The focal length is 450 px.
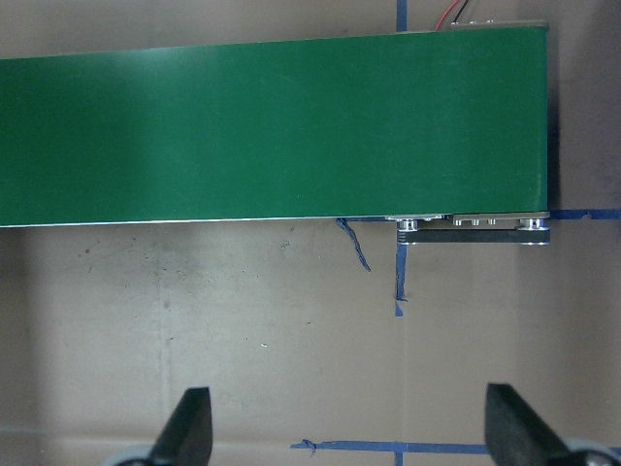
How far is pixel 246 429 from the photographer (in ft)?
1.573

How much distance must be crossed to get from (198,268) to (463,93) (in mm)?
304

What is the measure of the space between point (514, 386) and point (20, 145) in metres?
0.526

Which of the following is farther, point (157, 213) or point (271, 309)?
point (271, 309)

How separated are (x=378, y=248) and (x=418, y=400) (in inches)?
6.39

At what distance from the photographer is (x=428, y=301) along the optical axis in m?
0.456

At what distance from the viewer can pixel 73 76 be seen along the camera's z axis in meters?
0.400

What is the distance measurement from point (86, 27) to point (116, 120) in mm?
146

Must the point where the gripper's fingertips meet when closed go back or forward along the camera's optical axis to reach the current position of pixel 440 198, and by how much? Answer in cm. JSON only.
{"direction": "forward", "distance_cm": 21.9}

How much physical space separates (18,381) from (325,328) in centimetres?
34.6

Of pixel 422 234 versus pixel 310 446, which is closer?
pixel 422 234

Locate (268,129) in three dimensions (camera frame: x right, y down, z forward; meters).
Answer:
(-0.038, -0.089, 0.388)

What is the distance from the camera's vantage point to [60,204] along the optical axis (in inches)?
15.96

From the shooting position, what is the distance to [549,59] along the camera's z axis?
17.04 inches

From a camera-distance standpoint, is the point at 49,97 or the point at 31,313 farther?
the point at 31,313

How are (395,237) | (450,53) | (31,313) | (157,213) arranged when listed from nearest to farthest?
1. (450,53)
2. (157,213)
3. (395,237)
4. (31,313)

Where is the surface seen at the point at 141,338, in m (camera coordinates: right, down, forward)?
(-0.183, 0.113, 0.482)

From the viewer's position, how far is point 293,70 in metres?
0.384

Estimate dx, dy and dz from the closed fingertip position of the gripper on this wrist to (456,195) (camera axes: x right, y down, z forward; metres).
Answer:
(0.109, -0.089, 0.218)

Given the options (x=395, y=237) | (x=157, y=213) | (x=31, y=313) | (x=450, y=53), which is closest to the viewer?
(x=450, y=53)

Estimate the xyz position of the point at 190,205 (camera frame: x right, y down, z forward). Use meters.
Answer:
(-0.107, -0.024, 0.396)

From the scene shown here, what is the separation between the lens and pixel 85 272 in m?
0.482

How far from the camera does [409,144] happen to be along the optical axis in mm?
380

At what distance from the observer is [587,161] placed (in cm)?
43.6

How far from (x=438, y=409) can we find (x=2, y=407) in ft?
1.565

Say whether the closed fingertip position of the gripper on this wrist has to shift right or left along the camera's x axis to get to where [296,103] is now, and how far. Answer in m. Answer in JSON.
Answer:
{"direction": "left", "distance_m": 0.026}

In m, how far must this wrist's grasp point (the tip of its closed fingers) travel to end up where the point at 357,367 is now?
0.318
